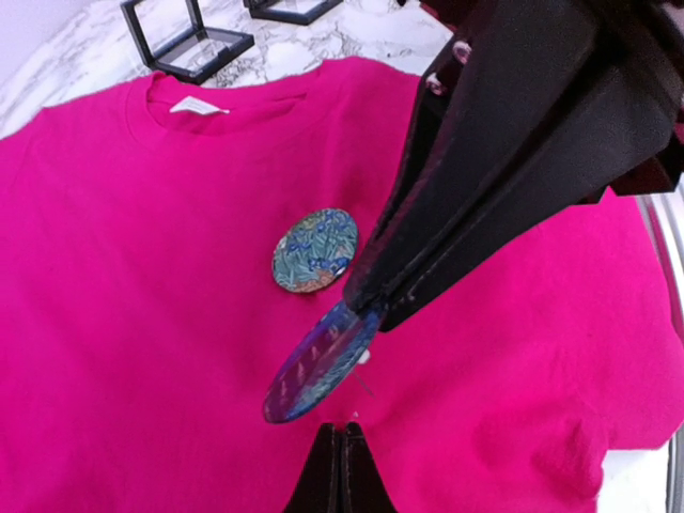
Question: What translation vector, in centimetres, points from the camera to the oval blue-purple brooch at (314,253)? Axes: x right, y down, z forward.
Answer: [-1.1, 0.1, 16.6]

